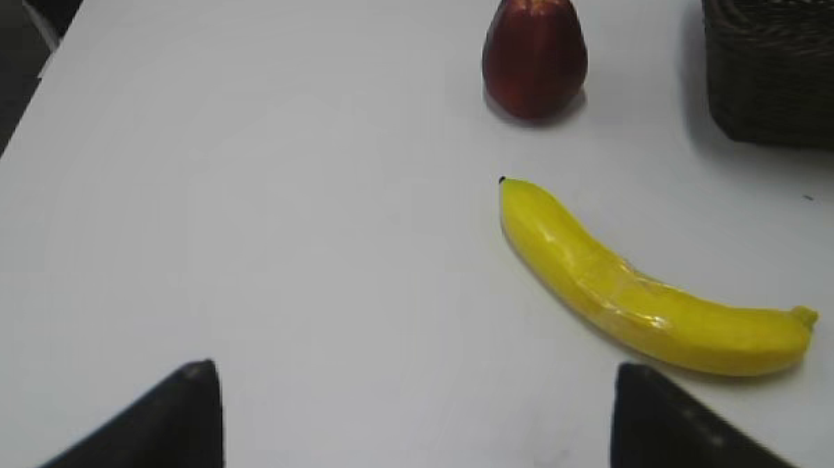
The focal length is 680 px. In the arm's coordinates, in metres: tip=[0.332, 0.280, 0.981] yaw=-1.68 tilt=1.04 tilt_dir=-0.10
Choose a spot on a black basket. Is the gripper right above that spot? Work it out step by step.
Black basket: pixel (776, 36)
Where the gripper would land: below the image
Offset right in the image ≈ 0.208 m
Offset up in the image ≈ 0.283 m
Image right, in the arm's axes = (cos(yaw), sin(yaw)) = (cos(-1.68), sin(-1.68)) = (-0.109, -0.994)
Image up, in the arm's axes = (-sin(yaw), cos(yaw)) = (0.994, -0.109)
Move = offset right × image right + offset up × image up = 0.208 × (-0.109, -0.994) + 0.283 × (0.994, -0.109) = (0.259, -0.238) m
Goal = tip + move = (0.332, 0.280) + (0.259, -0.238) = (0.591, 0.042) m
Length of the move = √(0.259² + (-0.238)²) = 0.352 m
Lined up (within 0.02 m)? 0.352 ≥ 0.02, so no
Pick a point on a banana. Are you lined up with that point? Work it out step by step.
Banana: pixel (642, 299)
Where the gripper would land: below the image
Offset right in the image ≈ 0.122 m
Offset up in the image ≈ 0.148 m
Image right, in the arm's axes = (cos(yaw), sin(yaw)) = (cos(-1.68), sin(-1.68)) = (-0.109, -0.994)
Image up, in the arm's axes = (-sin(yaw), cos(yaw)) = (0.994, -0.109)
Move = offset right × image right + offset up × image up = 0.122 × (-0.109, -0.994) + 0.148 × (0.994, -0.109) = (0.134, -0.137) m
Goal = tip + move = (0.332, 0.280) + (0.134, -0.137) = (0.466, 0.143) m
Length of the move = √(0.134² + (-0.137)²) = 0.192 m
Lined up (within 0.02 m)? 0.192 ≥ 0.02, so no
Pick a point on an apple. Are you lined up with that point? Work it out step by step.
Apple: pixel (533, 50)
Where the gripper would land: below the image
Offset right in the image ≈ 0.081 m
Offset up in the image ≈ 0.330 m
Image right, in the arm's axes = (cos(yaw), sin(yaw)) = (cos(-1.68), sin(-1.68)) = (-0.109, -0.994)
Image up, in the arm's axes = (-sin(yaw), cos(yaw)) = (0.994, -0.109)
Move = offset right × image right + offset up × image up = 0.081 × (-0.109, -0.994) + 0.330 × (0.994, -0.109) = (0.319, -0.116) m
Goal = tip + move = (0.332, 0.280) + (0.319, -0.116) = (0.651, 0.164) m
Length of the move = √(0.319² + (-0.116)²) = 0.339 m
Lined up (within 0.02 m)? 0.339 ≥ 0.02, so no
